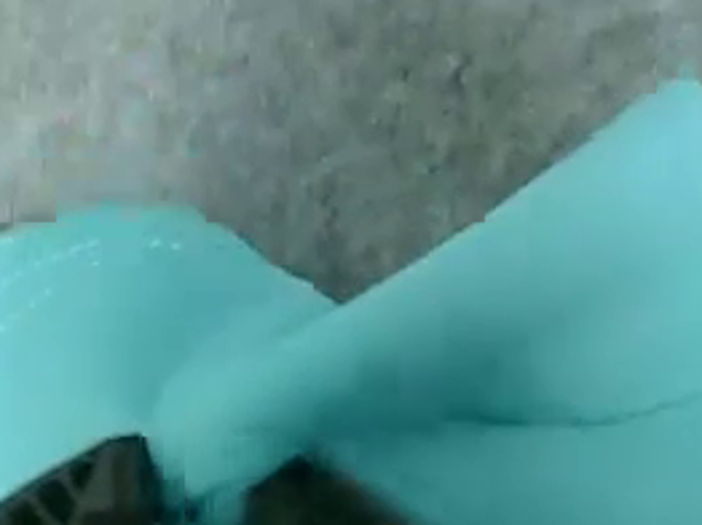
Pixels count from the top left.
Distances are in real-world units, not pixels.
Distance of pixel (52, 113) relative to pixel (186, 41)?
1.8 in

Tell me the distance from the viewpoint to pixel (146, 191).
13.5 in

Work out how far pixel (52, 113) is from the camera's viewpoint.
13.9 in

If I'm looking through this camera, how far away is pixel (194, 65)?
13.9 in

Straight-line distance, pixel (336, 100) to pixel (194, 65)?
1.7 in

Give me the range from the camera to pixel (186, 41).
14.0 in

